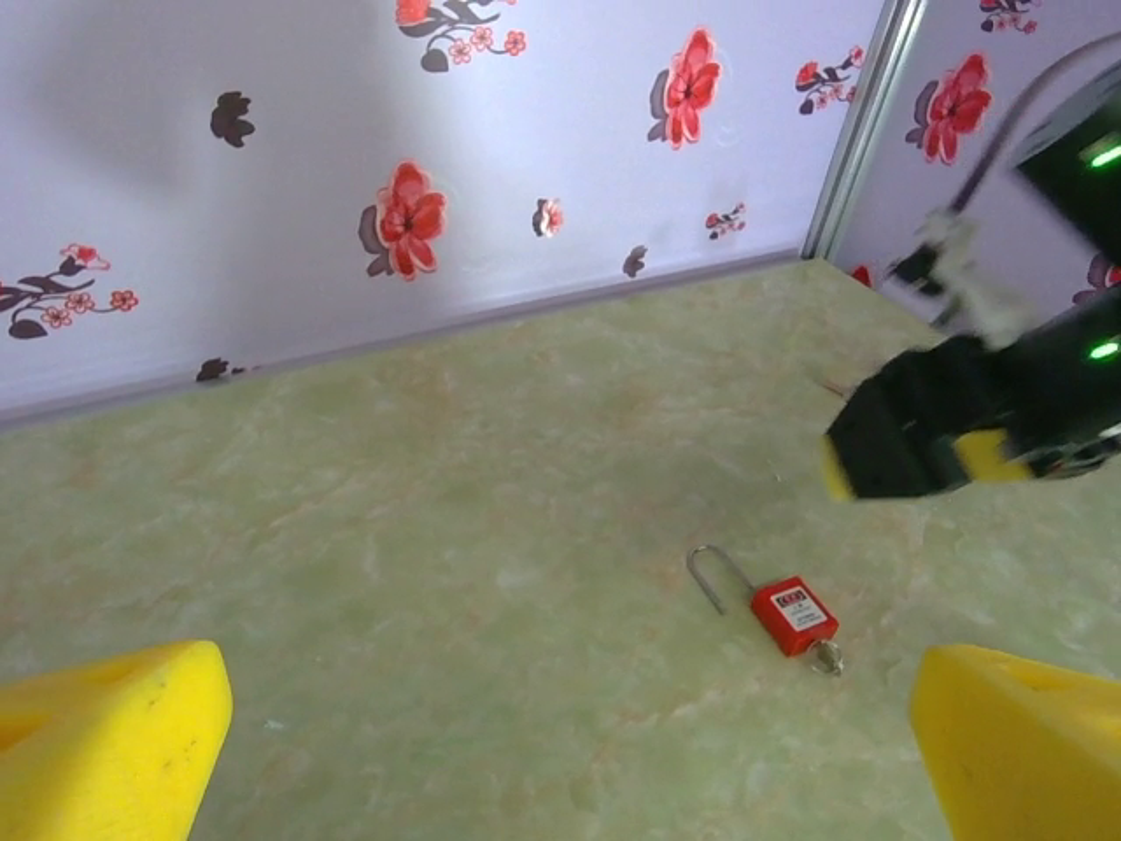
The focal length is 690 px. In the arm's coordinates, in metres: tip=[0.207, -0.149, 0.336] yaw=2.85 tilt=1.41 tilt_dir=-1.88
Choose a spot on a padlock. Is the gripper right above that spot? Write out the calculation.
Padlock: pixel (799, 622)
Where the gripper would land: below the image
Error right in the image ~ 0.186 m
Error up in the image ~ 0.224 m
Image right, in the arm's axes = (cos(yaw), sin(yaw)) = (cos(2.85), sin(2.85)) = (-0.958, 0.287)
Image up, in the arm's axes = (-sin(yaw), cos(yaw)) = (-0.287, -0.958)
Move = error right * image right + error up * image up = 0.186 * (-0.958, 0.287) + 0.224 * (-0.287, -0.958) = (-0.242, -0.161) m
Goal = tip + move = (0.207, -0.149) + (-0.242, -0.161) = (-0.035, -0.310) m
Distance to move = sqrt((-0.242)**2 + (-0.161)**2) = 0.291 m
Lined up (within 0.02 m)? 0.291 >= 0.02, so no
